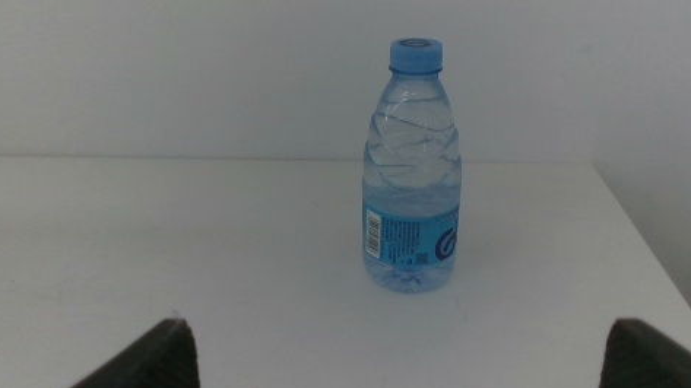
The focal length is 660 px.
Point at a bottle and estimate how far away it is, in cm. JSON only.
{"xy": [412, 172], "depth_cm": 41.0}
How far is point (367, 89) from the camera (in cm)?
62.2
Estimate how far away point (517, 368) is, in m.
0.387
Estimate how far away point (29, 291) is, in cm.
43.2
